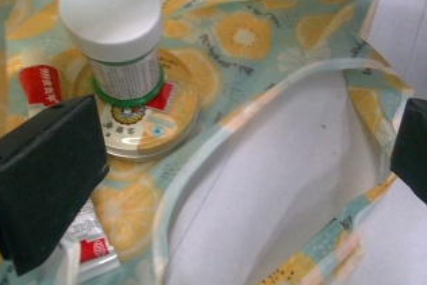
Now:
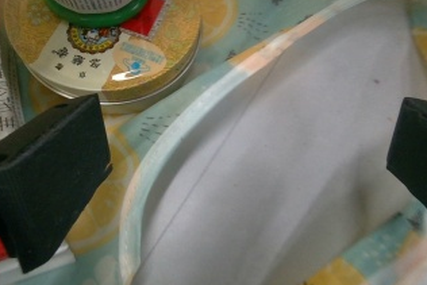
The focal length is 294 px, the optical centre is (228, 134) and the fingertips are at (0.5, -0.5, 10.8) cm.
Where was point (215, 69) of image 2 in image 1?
[209, 129]
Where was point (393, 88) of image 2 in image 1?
[336, 130]
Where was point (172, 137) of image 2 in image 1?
[183, 177]
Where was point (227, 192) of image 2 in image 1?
[222, 212]
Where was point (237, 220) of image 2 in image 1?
[229, 231]
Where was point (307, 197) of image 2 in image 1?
[277, 213]
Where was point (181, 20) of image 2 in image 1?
[185, 98]
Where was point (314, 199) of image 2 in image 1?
[282, 213]
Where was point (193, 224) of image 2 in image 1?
[200, 235]
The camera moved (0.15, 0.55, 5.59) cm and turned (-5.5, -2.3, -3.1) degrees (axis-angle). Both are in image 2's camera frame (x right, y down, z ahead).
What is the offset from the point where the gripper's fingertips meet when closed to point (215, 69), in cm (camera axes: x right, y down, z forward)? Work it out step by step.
Match in image 1: (209, 129)
Lens distortion: small
Without the rotation = (209, 129) rotated by (5.5, 2.3, 3.1) degrees = (222, 100)
Disparity in y = 100 − 69 = 31 px
Pixels from centre = 100 − 134 = -34 px
Depth = (focal length × move down − pixels from centre × move ahead) ÷ disparity = (294 × 0.55 − (-34) × 5.59) ÷ 31 = (161.7 − (-190.06)) ÷ 31 = 351.76 ÷ 31 = 11.3 cm
Right of the camera = (x − centre x) × depth ÷ focal length = (215 − 228) × 11.3 ÷ 294 = -0.5 cm
Down from the camera = (y − centre y) × depth ÷ focal length = (69 − 134) × 11.3 ÷ 294 = -2.5 cm
From the fingertips = (right, down, depth) − fingertips = (-0.5, -2.5, 11.3) − (0.5, -0.5, 10.8) = (-1.0, -2.0, 0.5) cm
Between the fingers? maybe
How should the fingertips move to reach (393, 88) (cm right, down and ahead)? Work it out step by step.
Match in image 1: (336, 130)
Lens distortion: small
Without the rotation = (336, 130) rotated by (5.5, 2.3, 3.1) degrees = (351, 108)
Disparity in x = 351 − 393 = -42 px
Pixels from centre = 351 − 228 = 123 px
Depth = (focal length × move right − pixels from centre × move ahead) ÷ disparity = (294 × 0.15 − 123 × 5.59) ÷ (-42) = (44.1 − 687.57) ÷ (-42) = -643.47 ÷ (-42) = 15.3 cm
Right of the camera = (x − centre x) × depth ÷ focal length = (393 − 228) × 15.3 ÷ 294 = 8.6 cm
Down from the camera = (y − centre y) × depth ÷ focal length = (88 − 134) × 15.3 ÷ 294 = -2.4 cm
From the fingertips = (right, down, depth) − fingertips = (8.6, -2.4, 15.3) − (0.5, -0.5, 10.8) = (8.1, -1.9, 4.5) cm
Between the fingers? no
